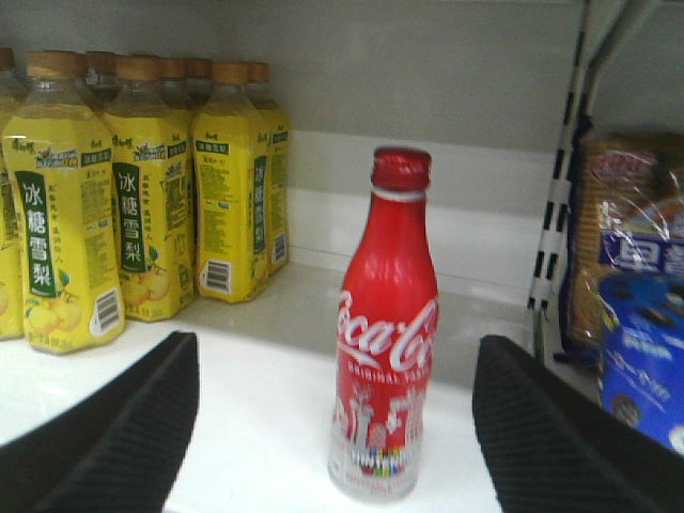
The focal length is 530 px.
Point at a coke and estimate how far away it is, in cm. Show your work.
Position in the image: (387, 332)
Edge pixels: (338, 319), (436, 328)
Span in pixels = √((436 − 338)² + (328 − 319)²) = 98 px
Physical span ≈ 4.9 cm
Distance from the camera = focal length × physical span / span in pixels = 530 × 4.9 / 98 = 26.5 cm
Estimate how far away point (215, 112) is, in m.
0.455
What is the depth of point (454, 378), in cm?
40.2
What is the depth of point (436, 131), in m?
0.509
